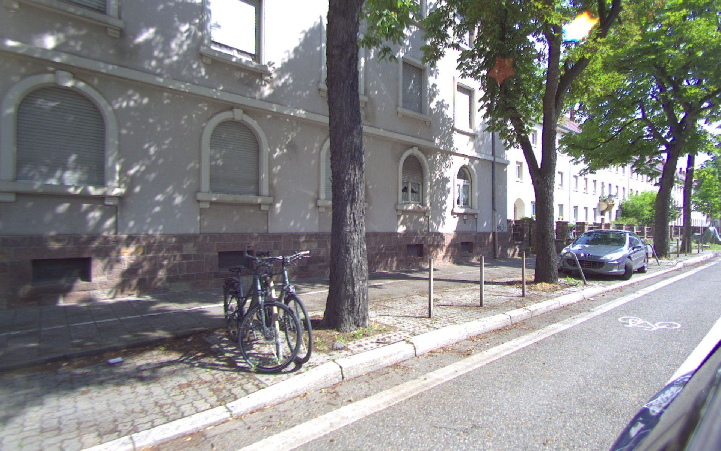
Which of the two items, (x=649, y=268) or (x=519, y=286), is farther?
(x=649, y=268)

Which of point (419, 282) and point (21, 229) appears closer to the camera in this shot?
point (21, 229)

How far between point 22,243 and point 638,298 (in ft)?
38.1

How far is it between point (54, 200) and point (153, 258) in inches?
71.4

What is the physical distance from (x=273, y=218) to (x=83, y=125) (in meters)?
4.03

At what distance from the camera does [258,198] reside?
864 cm

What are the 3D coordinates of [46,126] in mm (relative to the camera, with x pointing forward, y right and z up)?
(6366, -5283, 1560)

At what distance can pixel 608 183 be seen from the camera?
42720 millimetres

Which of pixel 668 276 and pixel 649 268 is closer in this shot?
pixel 668 276

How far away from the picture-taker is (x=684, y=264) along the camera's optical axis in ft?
50.0

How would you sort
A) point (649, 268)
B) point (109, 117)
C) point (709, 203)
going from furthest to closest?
1. point (709, 203)
2. point (649, 268)
3. point (109, 117)

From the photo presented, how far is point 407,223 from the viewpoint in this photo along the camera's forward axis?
1209 centimetres

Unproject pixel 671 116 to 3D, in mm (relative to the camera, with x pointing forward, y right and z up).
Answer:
(16849, 14293, 4541)

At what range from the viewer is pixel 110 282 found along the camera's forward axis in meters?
6.79

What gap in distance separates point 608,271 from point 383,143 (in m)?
7.46

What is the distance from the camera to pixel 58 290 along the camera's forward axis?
247 inches

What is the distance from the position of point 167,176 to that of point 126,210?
0.97m

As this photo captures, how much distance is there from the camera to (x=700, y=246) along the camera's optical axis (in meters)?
24.5

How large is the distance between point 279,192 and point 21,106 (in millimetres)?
4848

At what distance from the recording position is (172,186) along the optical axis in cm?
755

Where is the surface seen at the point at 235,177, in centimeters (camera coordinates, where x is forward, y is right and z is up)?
(850, -275, 95)

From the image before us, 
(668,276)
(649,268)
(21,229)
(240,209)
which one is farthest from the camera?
(649,268)

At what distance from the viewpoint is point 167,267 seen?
24.2 ft
